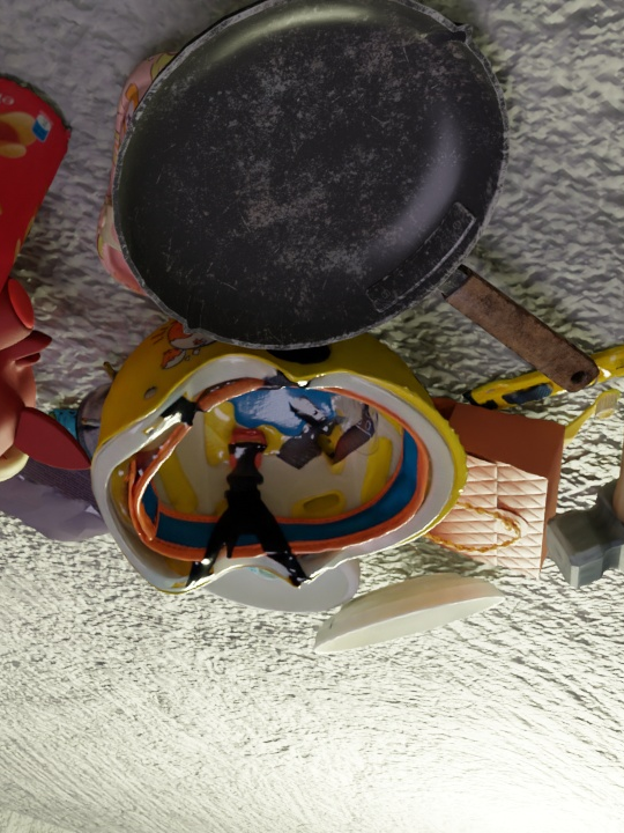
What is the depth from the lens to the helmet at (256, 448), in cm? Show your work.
Edge pixels: (89, 470), (467, 470)
Real span parallel to the image plane ≈ 25.5 cm
Span in pixels = 467 − 89 = 378 px
Focal length ≈ 1060 px
Depth = focal length × real span ÷ span in pixels = 1060 × 25.5 ÷ 378 = 71.5 cm
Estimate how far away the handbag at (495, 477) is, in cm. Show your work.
Edge pixels: (506, 412), (472, 560)
Real span parallel to the image plane ≈ 11.4 cm
Span in pixels = √((506 − 472)² + (560 − 412)²) = 152 px
Depth = focal length × real span ÷ span in pixels = 1060 × 11.4 ÷ 152 = 79.5 cm
